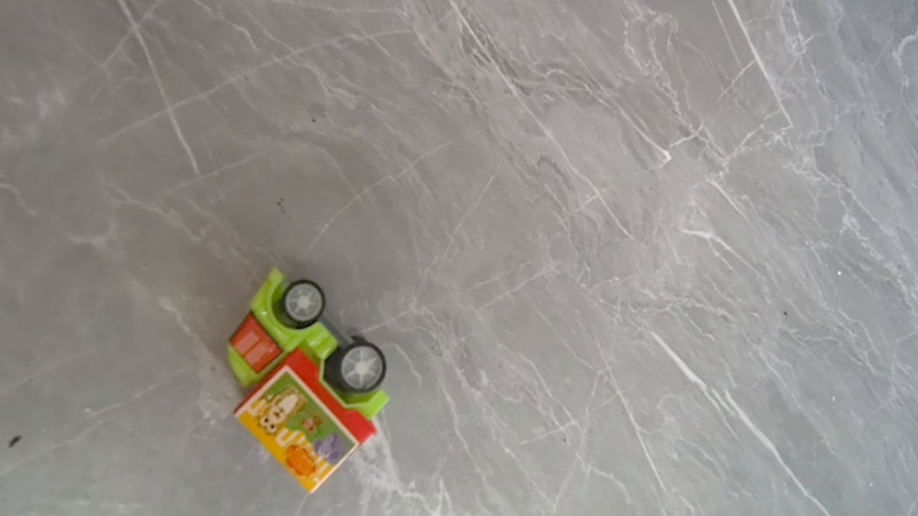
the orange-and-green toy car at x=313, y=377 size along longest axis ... 0.044 m
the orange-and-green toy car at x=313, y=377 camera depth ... 0.164 m
